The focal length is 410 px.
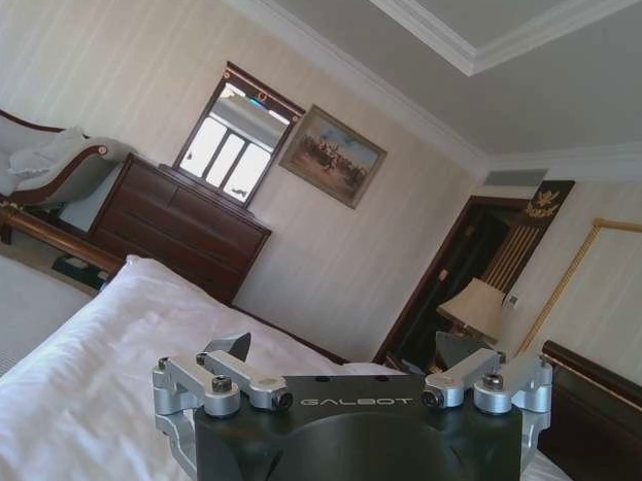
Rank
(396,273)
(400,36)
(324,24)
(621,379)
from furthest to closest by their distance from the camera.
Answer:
1. (396,273)
2. (324,24)
3. (400,36)
4. (621,379)

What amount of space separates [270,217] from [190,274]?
2.859ft

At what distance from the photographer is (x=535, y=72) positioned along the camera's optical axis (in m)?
2.35

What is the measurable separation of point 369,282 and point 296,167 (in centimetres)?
126.6

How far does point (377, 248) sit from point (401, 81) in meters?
1.46

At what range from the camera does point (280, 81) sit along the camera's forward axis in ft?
11.12

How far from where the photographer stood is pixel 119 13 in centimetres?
305.3

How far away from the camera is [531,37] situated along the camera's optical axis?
2187mm

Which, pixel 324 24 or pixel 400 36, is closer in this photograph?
pixel 400 36

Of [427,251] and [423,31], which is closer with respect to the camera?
[423,31]

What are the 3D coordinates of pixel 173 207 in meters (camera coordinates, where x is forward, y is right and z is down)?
(2.924, -1.059, -0.236)

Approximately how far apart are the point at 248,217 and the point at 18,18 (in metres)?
2.16

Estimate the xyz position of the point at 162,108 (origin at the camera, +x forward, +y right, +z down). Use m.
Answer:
(3.218, -1.253, -1.042)

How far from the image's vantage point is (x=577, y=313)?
2267mm

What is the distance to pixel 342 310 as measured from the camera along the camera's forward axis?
3.81 m

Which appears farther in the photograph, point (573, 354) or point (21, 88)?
point (21, 88)

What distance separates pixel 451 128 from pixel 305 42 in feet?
4.87

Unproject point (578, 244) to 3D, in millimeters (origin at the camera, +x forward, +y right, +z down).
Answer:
(2501, 1600, 26)

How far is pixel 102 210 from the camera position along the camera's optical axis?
2.82 meters

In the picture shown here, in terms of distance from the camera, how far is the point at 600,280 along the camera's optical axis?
225.3 centimetres

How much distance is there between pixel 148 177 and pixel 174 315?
6.252ft

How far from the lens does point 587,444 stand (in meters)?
1.84

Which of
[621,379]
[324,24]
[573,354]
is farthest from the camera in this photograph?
[324,24]
